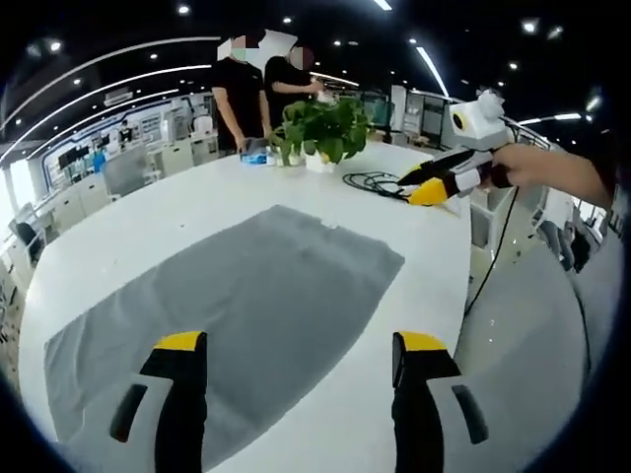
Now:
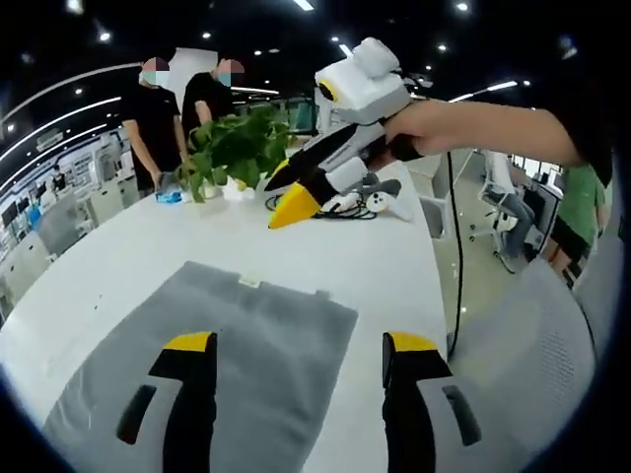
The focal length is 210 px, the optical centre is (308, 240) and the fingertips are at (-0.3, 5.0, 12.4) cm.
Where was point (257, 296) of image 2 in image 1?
[334, 233]
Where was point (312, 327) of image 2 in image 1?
[371, 259]
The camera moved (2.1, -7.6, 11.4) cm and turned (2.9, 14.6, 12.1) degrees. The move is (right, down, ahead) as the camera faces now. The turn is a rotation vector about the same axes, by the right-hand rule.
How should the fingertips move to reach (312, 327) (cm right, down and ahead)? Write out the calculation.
Same point in image 1: (371, 259)
Lens distortion: too large to triangulate
Estimated depth: about 25.9 cm
Right of the camera: about 0.4 cm
Down from the camera: about 11.5 cm
From the fingertips = (right, down, depth) - fingertips = (0.4, 11.5, 25.9) - (-0.3, 5.0, 12.4) = (0.7, 6.5, 13.5) cm
Would closing now pinch that exact spot? no
